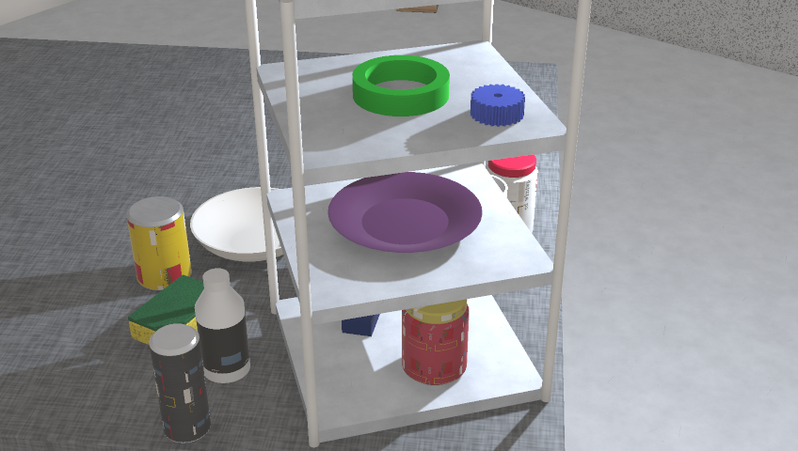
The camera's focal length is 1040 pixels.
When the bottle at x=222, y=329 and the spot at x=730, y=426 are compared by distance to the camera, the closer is the bottle at x=222, y=329.
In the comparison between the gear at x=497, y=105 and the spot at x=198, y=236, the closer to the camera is the gear at x=497, y=105.
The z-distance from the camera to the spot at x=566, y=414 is 2.26 m.
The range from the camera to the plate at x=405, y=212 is 1.22 m.
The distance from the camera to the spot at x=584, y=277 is 2.69 m.
